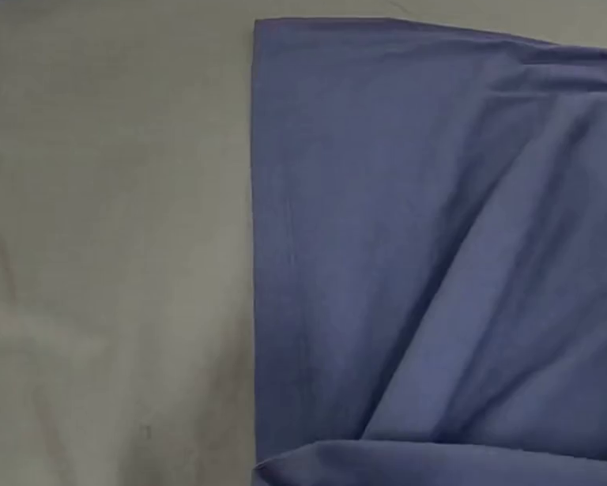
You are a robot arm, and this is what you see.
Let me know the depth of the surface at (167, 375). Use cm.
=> Approximately 16.6 cm.
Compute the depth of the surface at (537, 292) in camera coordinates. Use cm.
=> Approximately 20.4 cm.
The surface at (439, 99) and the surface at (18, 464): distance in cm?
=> Approximately 33.5 cm.
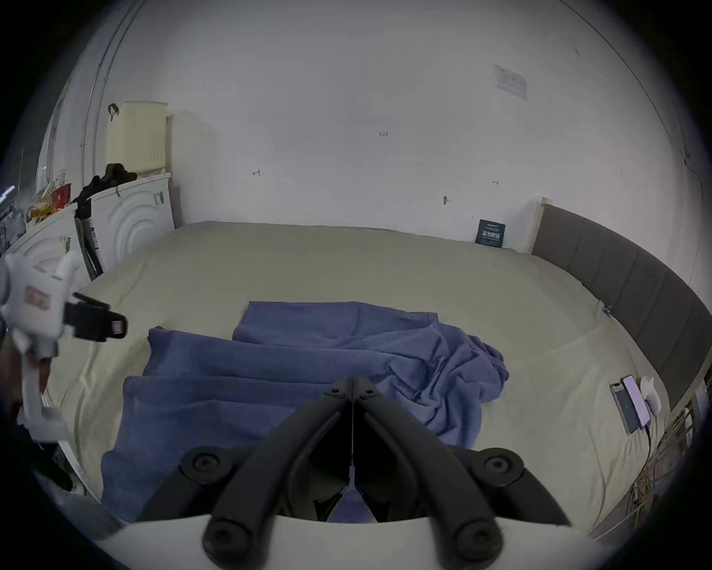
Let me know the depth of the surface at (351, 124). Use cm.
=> Approximately 79.3 cm.
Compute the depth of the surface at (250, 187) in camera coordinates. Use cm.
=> Approximately 96.3 cm.
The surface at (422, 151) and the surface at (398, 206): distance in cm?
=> Approximately 29.7 cm.
